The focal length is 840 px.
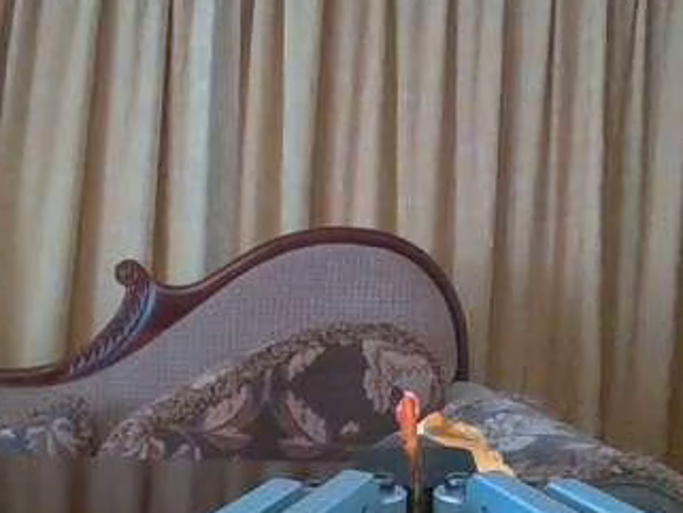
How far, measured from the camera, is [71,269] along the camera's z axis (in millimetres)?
2453

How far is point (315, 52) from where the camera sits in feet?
8.397

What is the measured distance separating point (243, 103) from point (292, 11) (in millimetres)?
316

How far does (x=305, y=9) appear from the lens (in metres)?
2.550

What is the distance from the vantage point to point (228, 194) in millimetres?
2510

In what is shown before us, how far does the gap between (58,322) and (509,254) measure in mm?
1387

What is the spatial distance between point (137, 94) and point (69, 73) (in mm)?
203

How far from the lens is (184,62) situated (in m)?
2.484

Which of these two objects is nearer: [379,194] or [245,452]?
[245,452]

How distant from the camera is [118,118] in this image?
8.125 ft

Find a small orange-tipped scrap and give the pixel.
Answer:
(409,420)

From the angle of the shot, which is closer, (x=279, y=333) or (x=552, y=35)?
(x=279, y=333)

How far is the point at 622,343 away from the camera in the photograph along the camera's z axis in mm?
2698

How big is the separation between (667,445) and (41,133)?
219.3cm

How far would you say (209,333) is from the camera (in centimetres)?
193.5

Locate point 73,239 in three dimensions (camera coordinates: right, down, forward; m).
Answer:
(-0.779, -0.049, 2.449)

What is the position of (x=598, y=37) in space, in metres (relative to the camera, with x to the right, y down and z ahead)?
(0.831, -0.707, 2.666)

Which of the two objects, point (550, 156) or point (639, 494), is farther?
point (550, 156)
